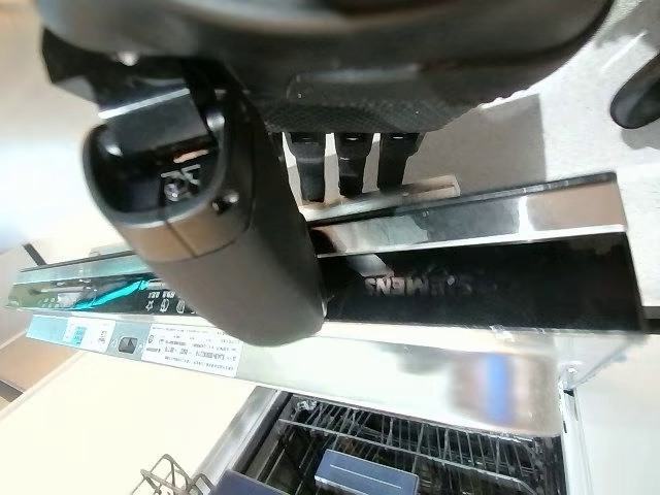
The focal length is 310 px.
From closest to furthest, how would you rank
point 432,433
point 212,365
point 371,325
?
1. point 371,325
2. point 212,365
3. point 432,433

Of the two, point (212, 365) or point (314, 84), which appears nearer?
point (314, 84)

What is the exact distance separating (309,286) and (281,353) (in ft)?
0.209

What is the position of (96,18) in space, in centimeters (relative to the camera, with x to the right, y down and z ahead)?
(-2.9, -3.0, 3.8)

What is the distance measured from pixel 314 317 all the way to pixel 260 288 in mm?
31

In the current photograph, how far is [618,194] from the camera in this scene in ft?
0.242

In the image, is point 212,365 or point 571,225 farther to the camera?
point 212,365

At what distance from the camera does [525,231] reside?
8.4 cm

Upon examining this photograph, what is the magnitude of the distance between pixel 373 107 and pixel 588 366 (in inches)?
3.90

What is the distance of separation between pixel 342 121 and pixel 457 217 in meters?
0.048

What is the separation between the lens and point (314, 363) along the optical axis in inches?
4.97

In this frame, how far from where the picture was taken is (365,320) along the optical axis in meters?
0.104

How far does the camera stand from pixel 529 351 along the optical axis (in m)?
0.089

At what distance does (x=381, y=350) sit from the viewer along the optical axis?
0.116 metres

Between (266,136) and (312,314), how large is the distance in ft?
0.178

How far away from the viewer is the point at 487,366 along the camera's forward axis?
0.096 m

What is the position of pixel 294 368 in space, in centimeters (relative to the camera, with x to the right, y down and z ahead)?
(-1.5, 4.7, 13.1)

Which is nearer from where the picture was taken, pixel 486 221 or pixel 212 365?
pixel 486 221

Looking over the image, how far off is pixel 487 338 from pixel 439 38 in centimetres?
8.0

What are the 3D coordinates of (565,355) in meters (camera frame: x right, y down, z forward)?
(0.067, 0.028, 0.089)

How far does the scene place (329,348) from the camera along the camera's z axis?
4.93 inches

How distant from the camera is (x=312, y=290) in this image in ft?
0.288

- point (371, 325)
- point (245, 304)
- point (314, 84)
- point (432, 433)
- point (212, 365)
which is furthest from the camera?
point (432, 433)
